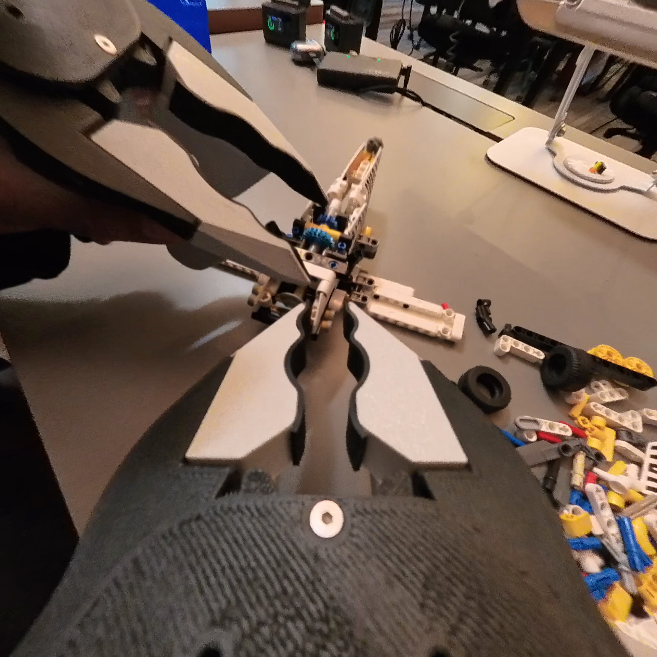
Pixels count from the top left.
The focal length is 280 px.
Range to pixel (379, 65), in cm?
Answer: roughly 43.9 centimetres
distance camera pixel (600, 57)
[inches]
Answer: roughly 98.3 inches
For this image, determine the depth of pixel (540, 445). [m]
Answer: roughly 0.167 metres
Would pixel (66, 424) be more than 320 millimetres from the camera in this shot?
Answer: no
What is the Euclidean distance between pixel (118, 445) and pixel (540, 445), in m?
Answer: roughly 0.247 metres
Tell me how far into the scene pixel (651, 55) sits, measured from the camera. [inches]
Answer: roughly 9.2 inches
